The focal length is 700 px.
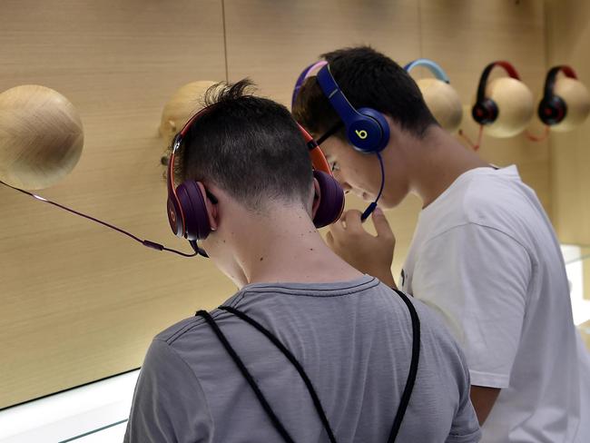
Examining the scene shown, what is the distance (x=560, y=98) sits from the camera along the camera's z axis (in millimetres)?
1967

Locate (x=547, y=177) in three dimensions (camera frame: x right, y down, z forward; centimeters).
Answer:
(81, -14, 225)

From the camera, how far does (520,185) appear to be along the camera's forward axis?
1.07 metres

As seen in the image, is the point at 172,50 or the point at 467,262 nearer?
the point at 467,262

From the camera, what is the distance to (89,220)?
125 centimetres

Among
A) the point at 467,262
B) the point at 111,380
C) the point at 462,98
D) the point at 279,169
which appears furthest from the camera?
the point at 462,98

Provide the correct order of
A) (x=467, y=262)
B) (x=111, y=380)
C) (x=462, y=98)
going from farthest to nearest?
(x=462, y=98) → (x=111, y=380) → (x=467, y=262)

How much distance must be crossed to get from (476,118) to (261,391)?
4.52ft

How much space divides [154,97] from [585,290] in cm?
120

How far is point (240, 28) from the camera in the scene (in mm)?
1449

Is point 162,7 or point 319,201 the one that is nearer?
point 319,201

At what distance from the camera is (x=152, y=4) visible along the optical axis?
1.30 meters

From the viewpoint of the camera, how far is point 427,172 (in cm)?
114

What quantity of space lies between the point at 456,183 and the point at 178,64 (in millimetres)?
596

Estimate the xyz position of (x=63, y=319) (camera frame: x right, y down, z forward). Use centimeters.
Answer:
(-41, 17, 123)

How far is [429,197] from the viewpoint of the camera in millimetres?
1147

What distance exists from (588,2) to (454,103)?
0.87 metres

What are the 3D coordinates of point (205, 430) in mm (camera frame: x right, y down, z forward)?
(-73, 172, 576)

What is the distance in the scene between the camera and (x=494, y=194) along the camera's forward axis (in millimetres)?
998

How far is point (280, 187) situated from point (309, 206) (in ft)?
0.17

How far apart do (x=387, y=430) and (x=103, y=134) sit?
81 centimetres

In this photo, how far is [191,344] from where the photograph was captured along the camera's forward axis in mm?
595

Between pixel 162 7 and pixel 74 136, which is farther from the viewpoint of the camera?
pixel 162 7
